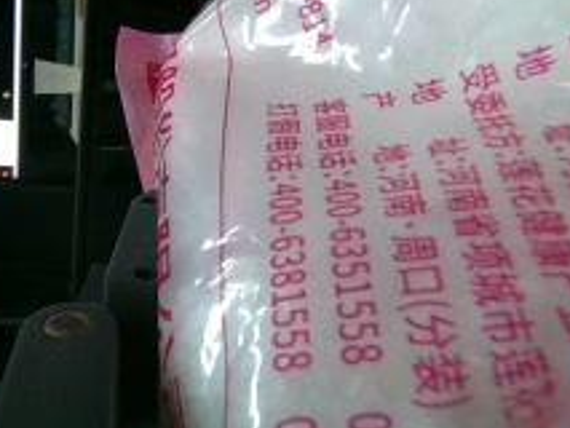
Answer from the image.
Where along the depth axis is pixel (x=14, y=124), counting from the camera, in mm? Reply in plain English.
Pixel (x=14, y=124) is at a depth of 1943 mm.

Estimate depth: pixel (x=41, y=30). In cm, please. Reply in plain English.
The z-distance from the camera to pixel (x=41, y=30) is 197.3 cm.

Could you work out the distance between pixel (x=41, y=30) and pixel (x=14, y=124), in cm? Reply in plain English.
The segment joining pixel (x=41, y=30) and pixel (x=14, y=124) has a length of 34.1 cm.

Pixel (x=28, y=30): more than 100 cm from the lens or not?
Yes.

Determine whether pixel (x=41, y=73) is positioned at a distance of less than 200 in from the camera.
Yes.

